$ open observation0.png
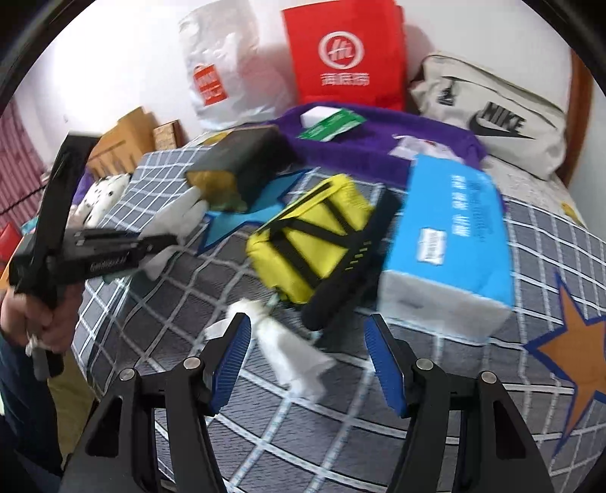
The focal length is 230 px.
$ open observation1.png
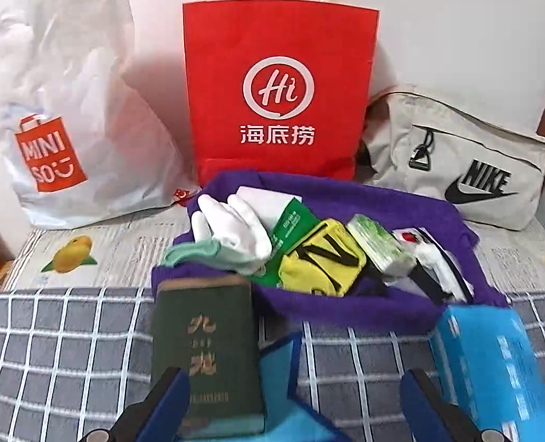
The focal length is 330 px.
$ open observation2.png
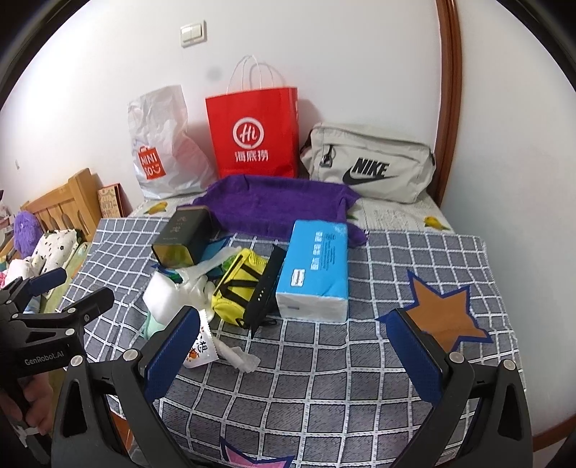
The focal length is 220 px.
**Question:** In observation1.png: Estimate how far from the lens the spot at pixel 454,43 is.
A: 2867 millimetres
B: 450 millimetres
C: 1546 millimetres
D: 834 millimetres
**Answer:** B: 450 millimetres

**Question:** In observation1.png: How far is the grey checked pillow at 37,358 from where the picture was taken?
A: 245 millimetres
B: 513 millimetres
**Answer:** A: 245 millimetres

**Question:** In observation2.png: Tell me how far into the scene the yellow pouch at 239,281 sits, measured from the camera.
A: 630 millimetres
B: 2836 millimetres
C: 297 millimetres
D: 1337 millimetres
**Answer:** C: 297 millimetres

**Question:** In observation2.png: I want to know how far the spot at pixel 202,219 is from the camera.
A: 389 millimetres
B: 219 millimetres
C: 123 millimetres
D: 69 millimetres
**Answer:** A: 389 millimetres

